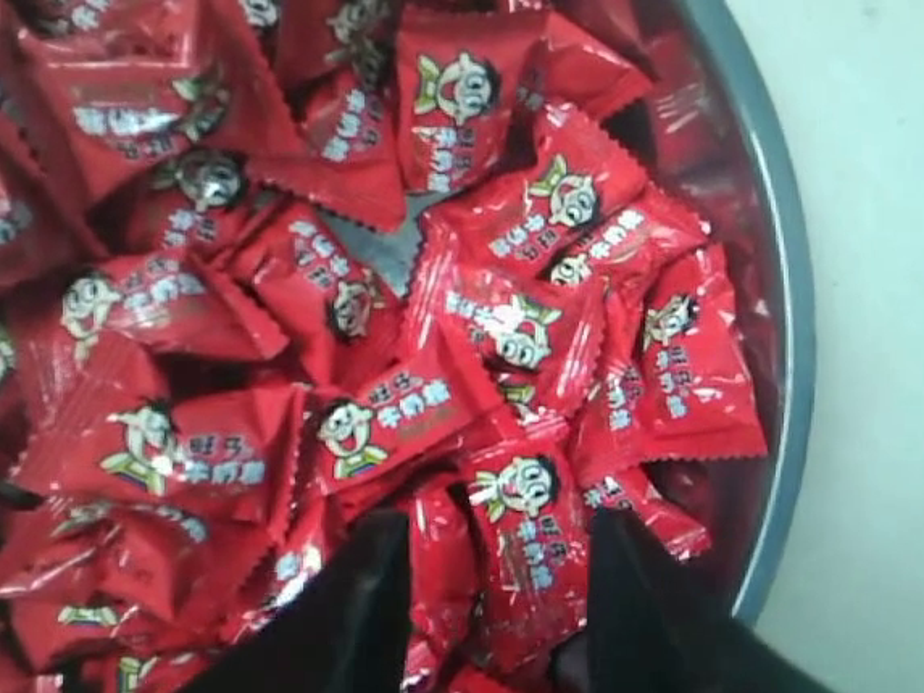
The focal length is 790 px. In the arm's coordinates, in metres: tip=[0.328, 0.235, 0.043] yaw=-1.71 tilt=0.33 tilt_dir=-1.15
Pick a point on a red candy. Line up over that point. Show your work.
Red candy: at (462, 60)
Spot straight below the gripper: (446, 477)
Error right in the image ≈ 0.003 m
Error up in the image ≈ 0.079 m
Image right, in the arm's axes = (cos(yaw), sin(yaw)) = (cos(-1.71), sin(-1.71)) = (-0.139, -0.990)
Image up, in the arm's axes = (-sin(yaw), cos(yaw)) = (0.990, -0.139)
Move = error right · image right + error up · image up = 0.003 · (-0.139, -0.990) + 0.079 · (0.990, -0.139) = (0.078, -0.014) m
Goal = tip + move = (0.328, 0.235) + (0.078, -0.014) = (0.406, 0.221) m
Length of the move = √(0.078² + (-0.014)²) = 0.079 m
Lined up before moving (within 0.02 m)? 0.079 ≥ 0.02, so no
